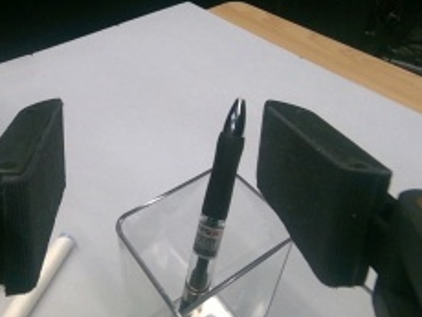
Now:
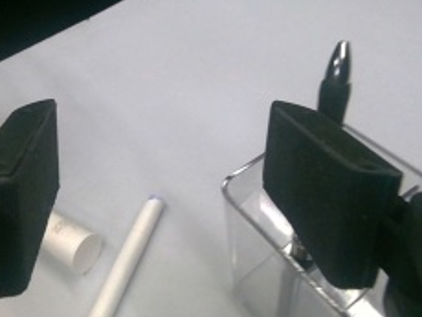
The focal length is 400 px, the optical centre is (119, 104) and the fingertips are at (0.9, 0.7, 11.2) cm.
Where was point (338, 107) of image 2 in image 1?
[232, 157]
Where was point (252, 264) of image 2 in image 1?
[145, 311]
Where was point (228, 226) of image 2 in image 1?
[124, 271]
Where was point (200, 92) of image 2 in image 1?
[128, 136]
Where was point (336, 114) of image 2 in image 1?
[230, 163]
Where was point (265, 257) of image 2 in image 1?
[152, 302]
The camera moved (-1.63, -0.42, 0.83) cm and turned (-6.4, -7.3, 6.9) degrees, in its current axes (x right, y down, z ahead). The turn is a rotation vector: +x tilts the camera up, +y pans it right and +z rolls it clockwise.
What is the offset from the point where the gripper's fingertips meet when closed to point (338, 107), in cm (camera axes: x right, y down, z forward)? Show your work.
Same point in image 1: (232, 157)
Lens distortion: small
Corrected for the turn = (232, 157) rotated by (6.4, 7.3, -6.9) degrees = (291, 96)
Parallax in x = 291 - 338 = -47 px
Pixels from centre = 291 - 119 = 172 px
Depth = (focal length * move right - pixels from centre * move ahead) / parallax = (400 * (-1.63) - 172 * 0.83) / (-47) = (-652 - 142.76) / (-47) = -794.76 / (-47) = 16.9 cm
Right of the camera = (x - centre x) * depth / focal length = (338 - 119) * 16.9 / 400 = 9.3 cm
Down from the camera = (y - centre y) * depth / focal length = (107 - 104) * 16.9 / 400 = 0.1 cm
From the fingertips = (right, down, depth) - fingertips = (9.3, 0.1, 16.9) - (0.9, 0.7, 11.2) = (8.4, -0.6, 5.7) cm
Between the fingers? no
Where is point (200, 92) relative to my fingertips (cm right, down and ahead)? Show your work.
Same point in image 1: (128, 136)
Lens distortion: small
Corrected for the turn = (128, 136) rotated by (6.4, 7.3, -6.9) degrees = (180, 87)
Parallax in x = 180 - 200 = -20 px
Pixels from centre = 180 - 119 = 61 px
Depth = (focal length * move right - pixels from centre * move ahead) / parallax = (400 * (-1.63) - 61 * 0.83) / (-20) = (-652 - 50.63) / (-20) = -702.63 / (-20) = 35.1 cm
Right of the camera = (x - centre x) * depth / focal length = (200 - 119) * 35.1 / 400 = 7.1 cm
Down from the camera = (y - centre y) * depth / focal length = (92 - 104) * 35.1 / 400 = -1.1 cm
From the fingertips = (right, down, depth) - fingertips = (7.1, -1.1, 35.1) - (0.9, 0.7, 11.2) = (6.2, -1.8, 23.9) cm
Between the fingers? no
